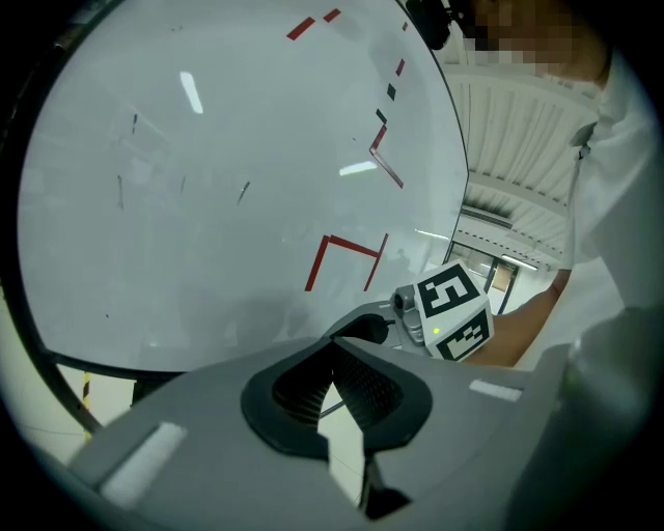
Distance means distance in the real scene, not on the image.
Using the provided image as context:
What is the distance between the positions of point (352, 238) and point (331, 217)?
2.09 inches

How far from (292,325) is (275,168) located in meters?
0.202

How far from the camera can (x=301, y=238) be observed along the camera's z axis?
18.1 centimetres

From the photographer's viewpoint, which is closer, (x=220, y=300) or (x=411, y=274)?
(x=220, y=300)

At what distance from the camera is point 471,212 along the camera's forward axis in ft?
8.903

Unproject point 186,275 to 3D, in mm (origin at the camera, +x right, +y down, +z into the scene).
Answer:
(-135, 11, 114)

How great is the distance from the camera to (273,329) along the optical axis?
199 mm

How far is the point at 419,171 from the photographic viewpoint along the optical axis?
0.983ft

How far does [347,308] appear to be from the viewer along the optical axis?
0.960ft

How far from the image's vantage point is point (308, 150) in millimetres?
147

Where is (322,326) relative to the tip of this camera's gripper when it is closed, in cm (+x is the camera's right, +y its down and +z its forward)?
(-2.5, 5.7, 15.3)

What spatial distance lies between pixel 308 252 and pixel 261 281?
6.6 cm

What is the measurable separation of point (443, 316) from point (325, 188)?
0.182m

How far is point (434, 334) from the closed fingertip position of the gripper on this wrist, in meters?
0.075

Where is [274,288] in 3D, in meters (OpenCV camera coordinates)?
(-0.069, 0.031, 0.181)

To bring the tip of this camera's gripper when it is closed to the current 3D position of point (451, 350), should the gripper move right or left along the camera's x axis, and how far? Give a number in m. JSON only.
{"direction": "right", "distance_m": 0.099}

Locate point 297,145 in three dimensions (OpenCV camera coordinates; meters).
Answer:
(-0.036, -0.122, 0.138)

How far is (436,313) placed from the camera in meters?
0.120

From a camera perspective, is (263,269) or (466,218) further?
(466,218)

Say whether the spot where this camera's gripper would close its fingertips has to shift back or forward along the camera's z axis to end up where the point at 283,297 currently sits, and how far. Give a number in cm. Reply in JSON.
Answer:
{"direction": "forward", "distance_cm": 8.3}

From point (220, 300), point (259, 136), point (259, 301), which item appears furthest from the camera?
point (259, 301)

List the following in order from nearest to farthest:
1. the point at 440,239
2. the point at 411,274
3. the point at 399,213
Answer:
the point at 399,213
the point at 411,274
the point at 440,239

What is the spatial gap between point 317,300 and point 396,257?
22.2 centimetres

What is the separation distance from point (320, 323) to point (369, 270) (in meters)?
0.135

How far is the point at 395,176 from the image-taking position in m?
0.253

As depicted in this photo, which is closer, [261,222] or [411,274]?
[261,222]

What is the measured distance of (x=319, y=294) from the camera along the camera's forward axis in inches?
9.11
